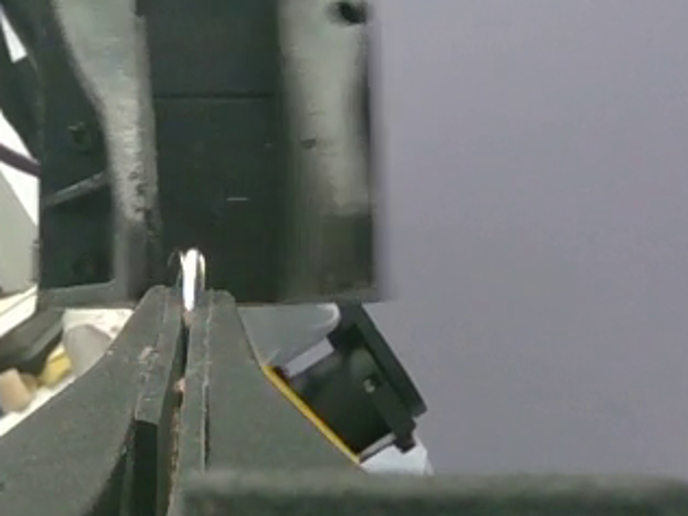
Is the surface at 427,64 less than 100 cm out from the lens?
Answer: Yes
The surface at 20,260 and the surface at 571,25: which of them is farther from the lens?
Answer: The surface at 20,260
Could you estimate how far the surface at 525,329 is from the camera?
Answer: 82 cm
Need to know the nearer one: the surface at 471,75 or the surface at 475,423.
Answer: The surface at 471,75
